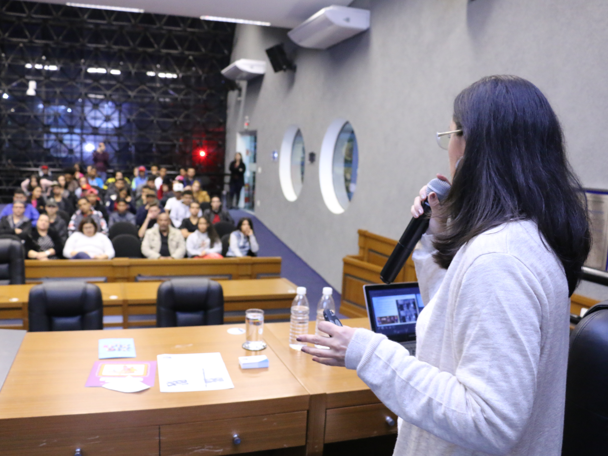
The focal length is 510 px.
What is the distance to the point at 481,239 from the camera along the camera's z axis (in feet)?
3.28

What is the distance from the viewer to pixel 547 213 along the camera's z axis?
103cm

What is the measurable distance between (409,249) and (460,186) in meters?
0.53

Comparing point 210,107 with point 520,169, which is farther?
point 210,107

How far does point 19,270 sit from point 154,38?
12.8 metres

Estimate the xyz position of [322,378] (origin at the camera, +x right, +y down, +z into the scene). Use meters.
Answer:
(0.09, 0.70, 2.39)

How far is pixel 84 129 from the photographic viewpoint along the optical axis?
15.7 m

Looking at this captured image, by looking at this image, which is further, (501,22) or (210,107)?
(210,107)

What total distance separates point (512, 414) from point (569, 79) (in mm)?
3778

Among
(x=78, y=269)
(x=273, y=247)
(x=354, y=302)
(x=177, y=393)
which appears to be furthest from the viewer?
(x=273, y=247)

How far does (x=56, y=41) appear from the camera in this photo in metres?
15.2

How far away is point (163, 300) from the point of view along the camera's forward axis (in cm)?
355

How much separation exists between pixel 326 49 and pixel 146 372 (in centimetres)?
717

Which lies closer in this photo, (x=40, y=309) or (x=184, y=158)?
(x=40, y=309)

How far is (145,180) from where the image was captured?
13.1 m

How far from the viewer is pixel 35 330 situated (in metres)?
3.37

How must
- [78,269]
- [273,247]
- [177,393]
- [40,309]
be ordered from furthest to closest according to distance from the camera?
[273,247] → [78,269] → [40,309] → [177,393]

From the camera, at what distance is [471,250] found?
3.30 ft

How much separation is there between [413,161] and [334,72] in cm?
278

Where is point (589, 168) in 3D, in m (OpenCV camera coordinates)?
(2.11, -0.44, 3.83)

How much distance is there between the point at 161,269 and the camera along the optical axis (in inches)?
228

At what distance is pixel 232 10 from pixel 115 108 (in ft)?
31.3

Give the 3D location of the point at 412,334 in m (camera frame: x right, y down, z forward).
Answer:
(0.56, 0.55, 2.65)
